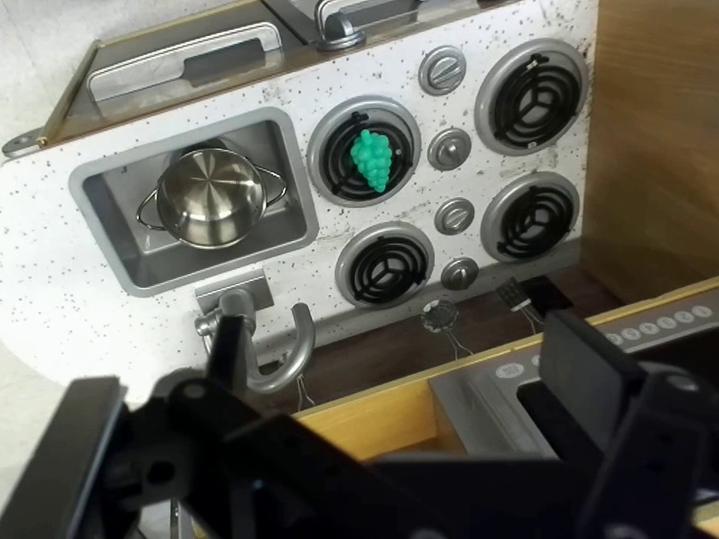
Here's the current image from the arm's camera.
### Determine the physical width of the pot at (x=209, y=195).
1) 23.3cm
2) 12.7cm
2) 12.7cm

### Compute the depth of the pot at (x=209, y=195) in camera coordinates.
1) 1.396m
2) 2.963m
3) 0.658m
3) 0.658m

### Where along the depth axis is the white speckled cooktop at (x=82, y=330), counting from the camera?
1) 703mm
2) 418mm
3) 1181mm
1) 703mm

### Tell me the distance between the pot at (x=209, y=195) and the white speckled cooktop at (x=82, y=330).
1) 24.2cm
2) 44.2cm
1) 24.2cm

